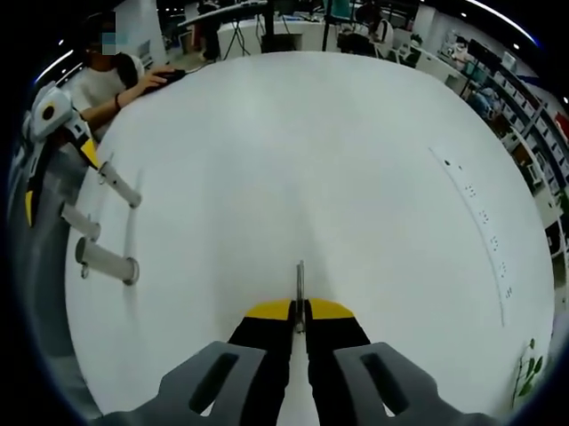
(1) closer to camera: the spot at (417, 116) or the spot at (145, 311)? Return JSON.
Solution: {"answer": "spot at (145, 311)"}
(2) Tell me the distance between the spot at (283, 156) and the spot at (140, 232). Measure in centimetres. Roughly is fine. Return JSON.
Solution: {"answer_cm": 17}
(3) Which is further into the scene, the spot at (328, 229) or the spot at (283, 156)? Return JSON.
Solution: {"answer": "spot at (283, 156)"}
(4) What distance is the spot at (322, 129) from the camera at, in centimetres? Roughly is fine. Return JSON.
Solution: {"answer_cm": 21}
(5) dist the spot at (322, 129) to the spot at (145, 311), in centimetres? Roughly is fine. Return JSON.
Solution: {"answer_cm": 27}
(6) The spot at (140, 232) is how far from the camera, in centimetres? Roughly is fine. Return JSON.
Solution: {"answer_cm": 14}
